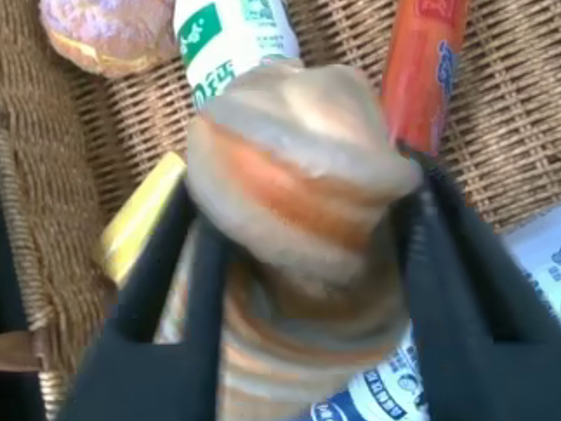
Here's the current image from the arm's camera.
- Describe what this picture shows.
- A dark two-fingered gripper holds a blurry orange, white and brown striped item over a wicker basket containing a white and green bottle, a red tube-like item and other packaged goods.
- Depth to the spot located at [297, 171], please. Answer in m.
- 0.089 m
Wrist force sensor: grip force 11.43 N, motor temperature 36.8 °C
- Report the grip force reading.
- The grip force is 11.43 N.
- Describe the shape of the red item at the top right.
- Long and cylindrical
- Looking at this photo, would you say the spot at [549, 273] is nearer to the camera than the spot at [294, 40]? (yes/no)
- yes
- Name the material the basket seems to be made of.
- Woven wicker
